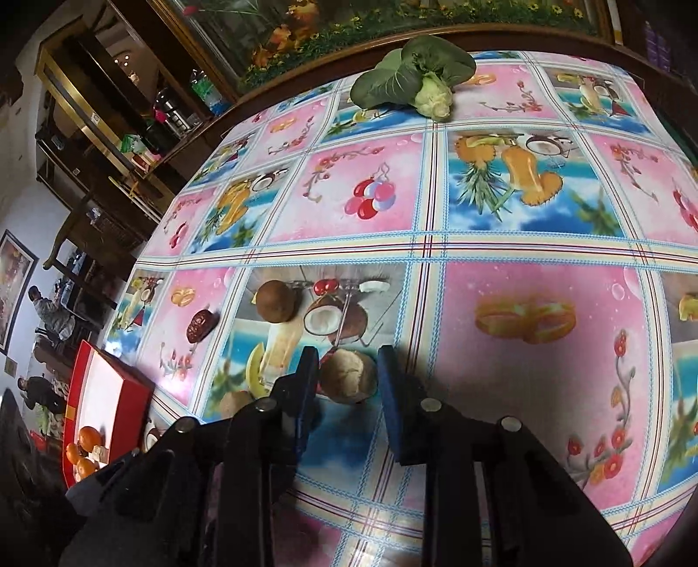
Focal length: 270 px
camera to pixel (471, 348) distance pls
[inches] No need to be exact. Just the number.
4

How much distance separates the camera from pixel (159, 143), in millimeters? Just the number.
1174

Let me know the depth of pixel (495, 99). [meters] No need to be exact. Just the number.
0.20

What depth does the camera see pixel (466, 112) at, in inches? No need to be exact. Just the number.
8

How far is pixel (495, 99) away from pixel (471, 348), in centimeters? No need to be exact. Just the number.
27

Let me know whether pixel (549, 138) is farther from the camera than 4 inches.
Yes.

